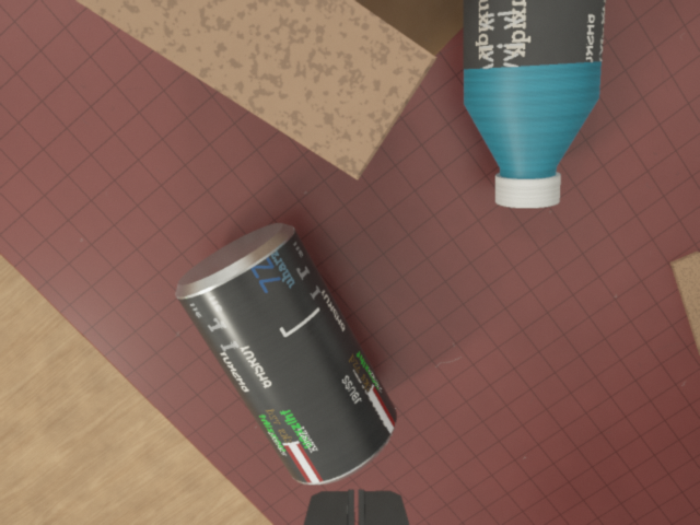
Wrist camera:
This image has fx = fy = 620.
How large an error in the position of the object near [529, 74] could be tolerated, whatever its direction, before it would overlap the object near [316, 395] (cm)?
9.3cm
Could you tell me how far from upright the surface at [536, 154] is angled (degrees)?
61 degrees
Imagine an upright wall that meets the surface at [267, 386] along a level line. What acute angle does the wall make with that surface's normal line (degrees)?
16 degrees
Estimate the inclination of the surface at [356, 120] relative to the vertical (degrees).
90 degrees
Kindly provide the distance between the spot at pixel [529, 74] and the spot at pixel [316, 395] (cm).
17.0cm
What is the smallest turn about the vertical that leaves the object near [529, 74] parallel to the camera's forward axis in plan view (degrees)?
0 degrees
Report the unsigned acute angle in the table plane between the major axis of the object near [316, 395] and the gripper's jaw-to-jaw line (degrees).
63 degrees
